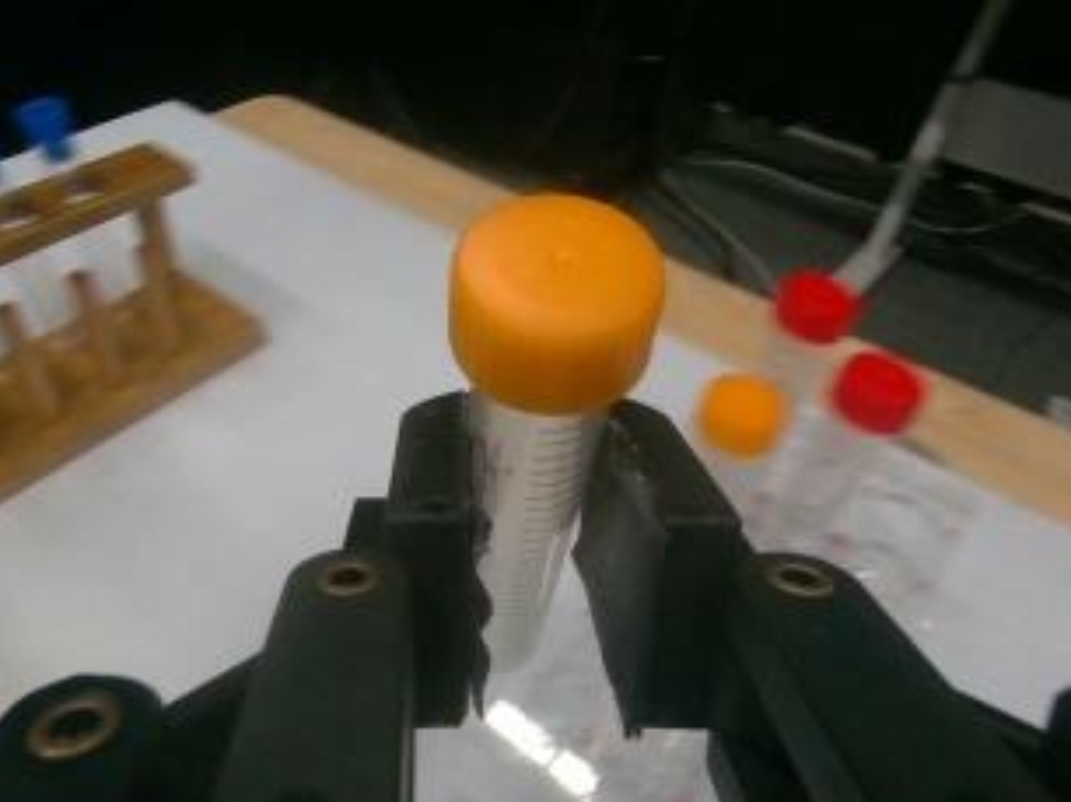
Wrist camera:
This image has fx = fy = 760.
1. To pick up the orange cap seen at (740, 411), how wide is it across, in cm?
1.9
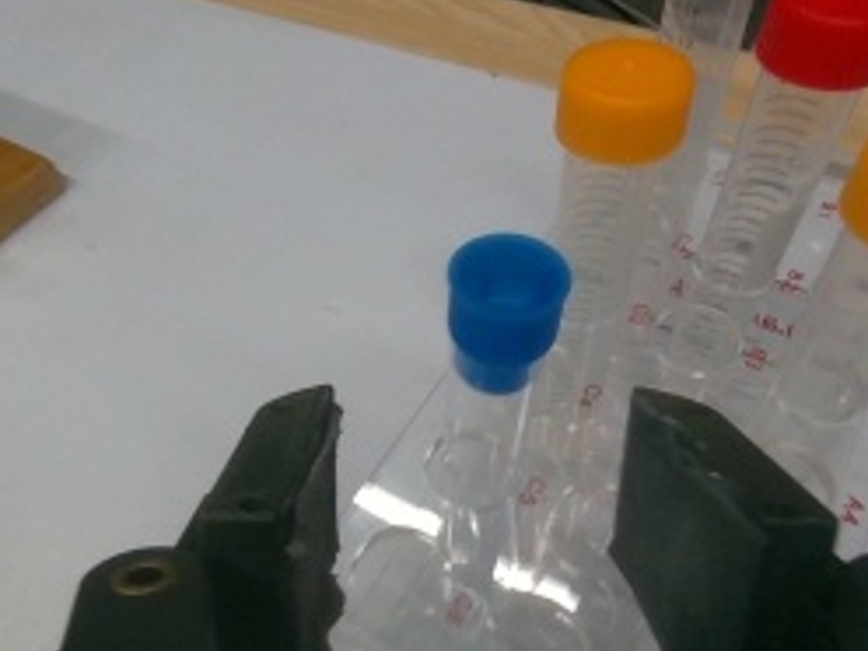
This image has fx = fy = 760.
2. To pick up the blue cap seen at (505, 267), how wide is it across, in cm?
1.4
